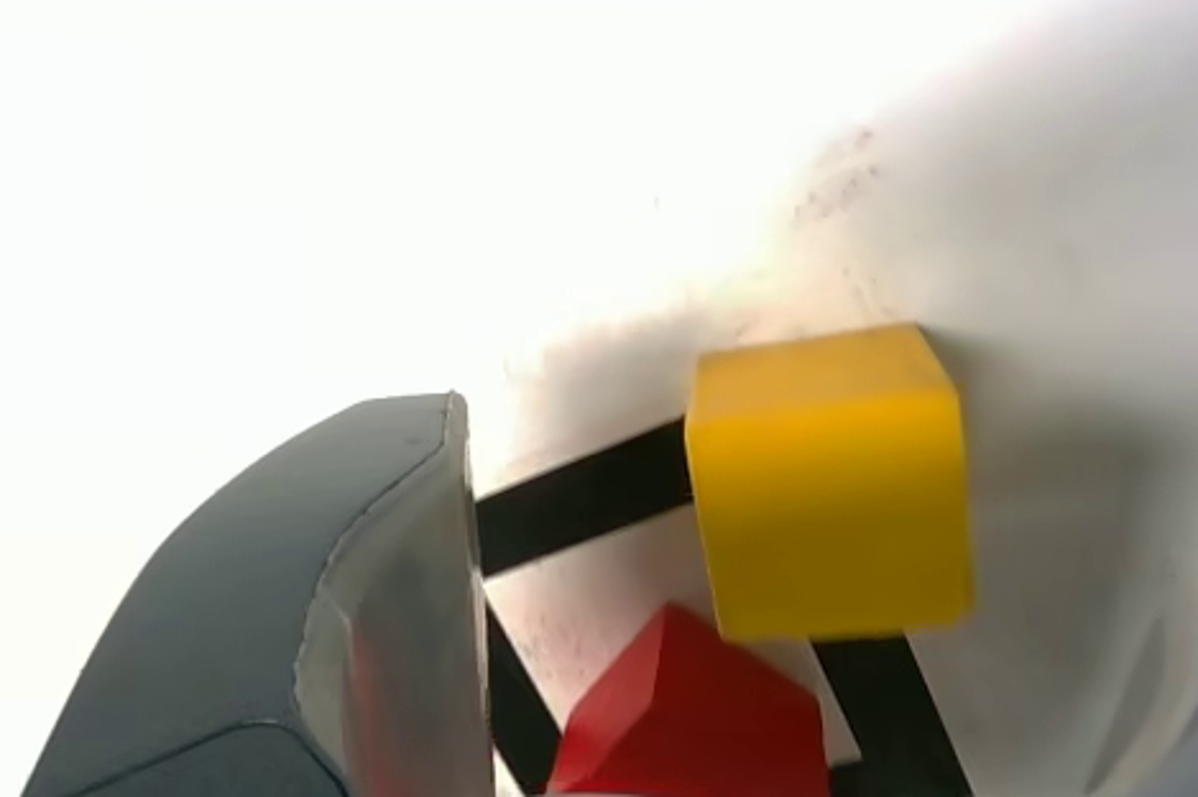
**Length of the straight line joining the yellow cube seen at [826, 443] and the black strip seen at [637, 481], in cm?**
It comes to 5.6 centimetres.

